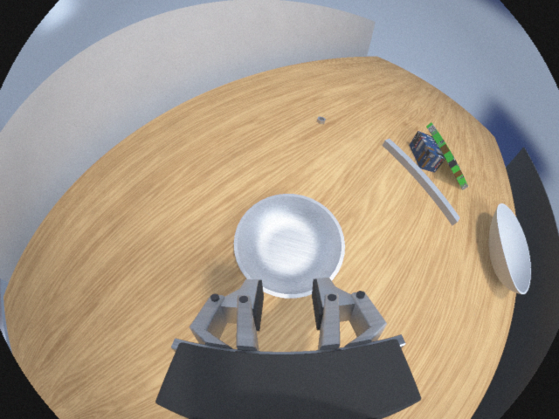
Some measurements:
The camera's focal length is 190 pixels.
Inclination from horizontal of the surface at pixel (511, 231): 53 degrees
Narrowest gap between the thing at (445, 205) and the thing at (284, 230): 17.3 cm
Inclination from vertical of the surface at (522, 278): 31 degrees
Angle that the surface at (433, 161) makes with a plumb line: 0 degrees
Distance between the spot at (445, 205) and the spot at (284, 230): 23.4 cm
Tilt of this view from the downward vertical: 30 degrees
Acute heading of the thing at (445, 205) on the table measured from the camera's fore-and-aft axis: 33 degrees
